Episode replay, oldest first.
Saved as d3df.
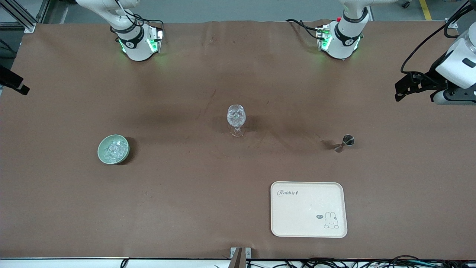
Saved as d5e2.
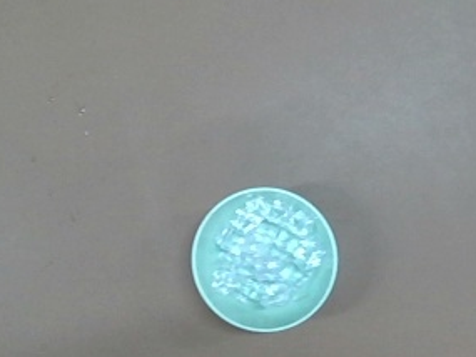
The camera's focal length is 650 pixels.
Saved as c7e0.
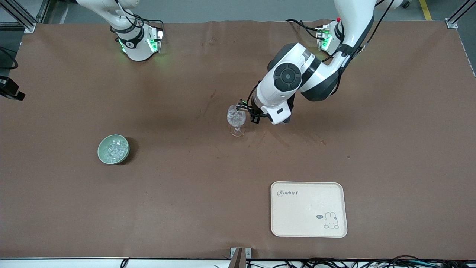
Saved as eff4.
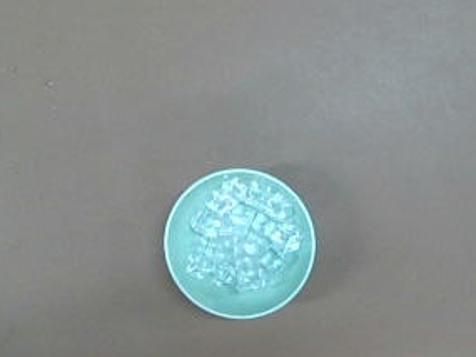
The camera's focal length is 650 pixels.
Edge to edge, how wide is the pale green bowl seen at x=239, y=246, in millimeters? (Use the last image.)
Just about 135 mm.

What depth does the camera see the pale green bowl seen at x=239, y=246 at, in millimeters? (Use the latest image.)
Approximately 600 mm.

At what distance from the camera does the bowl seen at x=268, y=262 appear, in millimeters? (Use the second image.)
Close to 624 mm.

